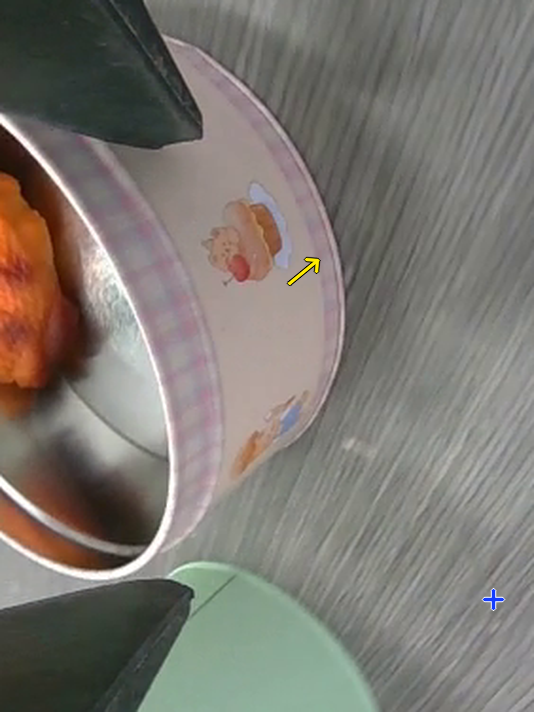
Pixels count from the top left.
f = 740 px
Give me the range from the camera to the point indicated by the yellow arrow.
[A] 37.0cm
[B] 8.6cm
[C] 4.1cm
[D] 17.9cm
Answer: D
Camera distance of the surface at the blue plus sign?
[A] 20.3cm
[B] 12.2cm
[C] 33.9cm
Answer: A
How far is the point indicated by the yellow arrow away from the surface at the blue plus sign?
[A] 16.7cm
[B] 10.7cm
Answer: B
